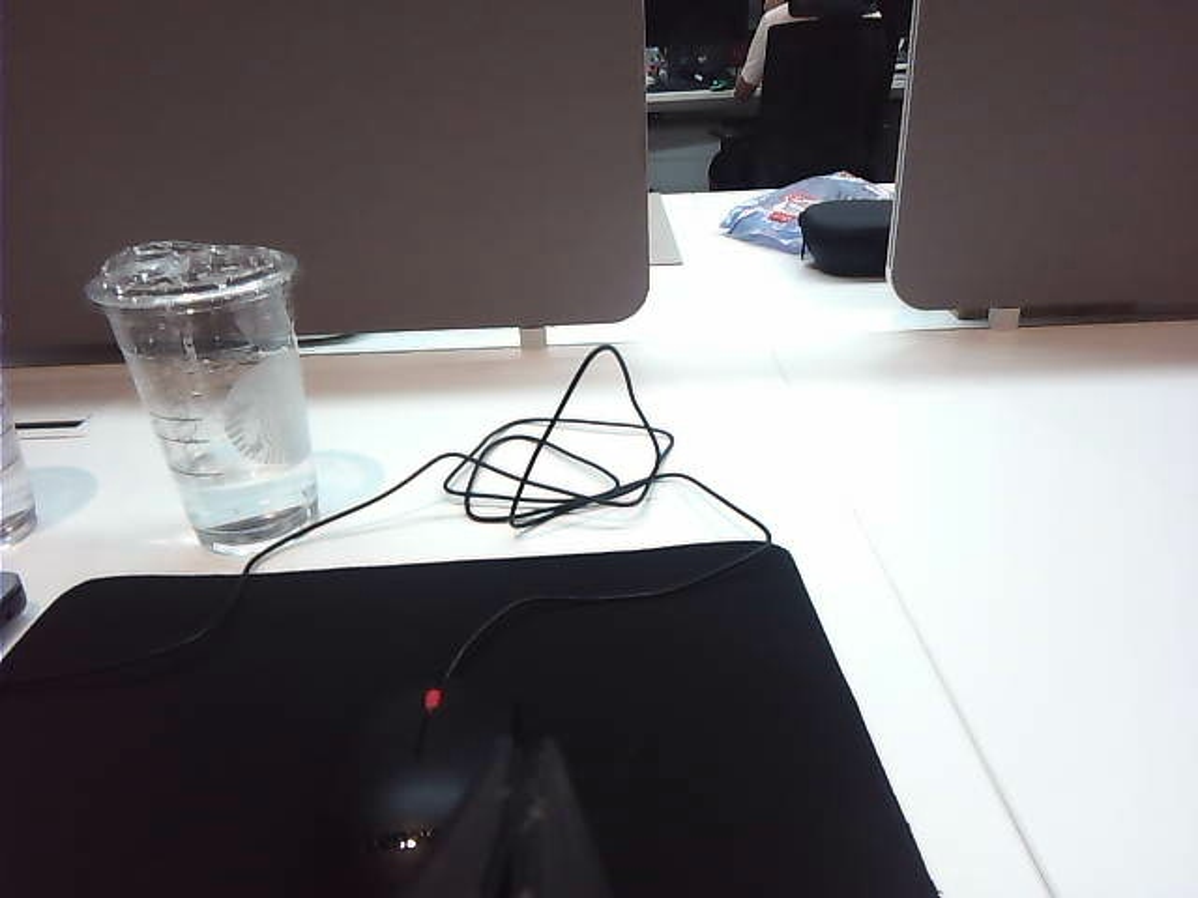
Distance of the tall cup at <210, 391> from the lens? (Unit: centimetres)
41.4 centimetres
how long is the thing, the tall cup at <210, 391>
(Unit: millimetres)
160 millimetres
